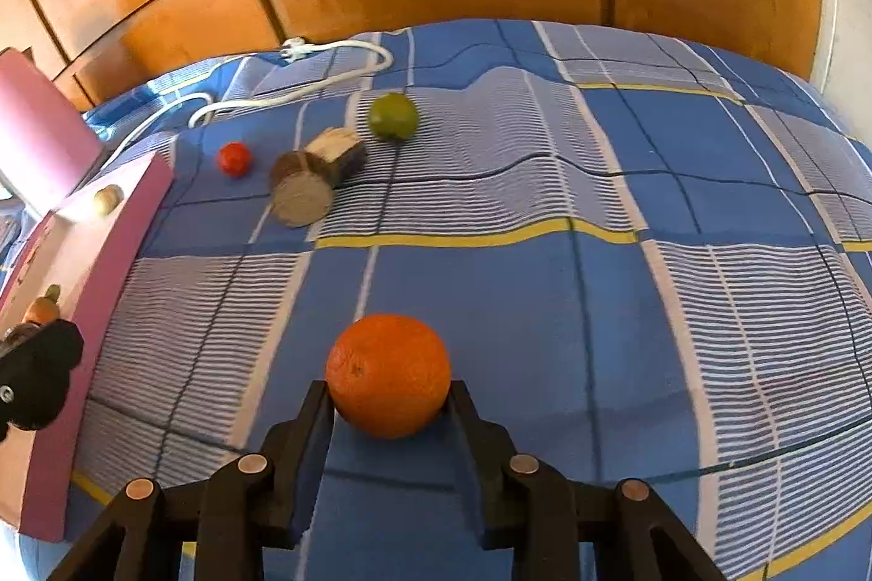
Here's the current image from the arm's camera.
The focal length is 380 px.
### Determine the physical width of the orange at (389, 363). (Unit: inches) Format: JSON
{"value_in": 1.4}

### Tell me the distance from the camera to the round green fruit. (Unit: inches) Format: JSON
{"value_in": 8.6}

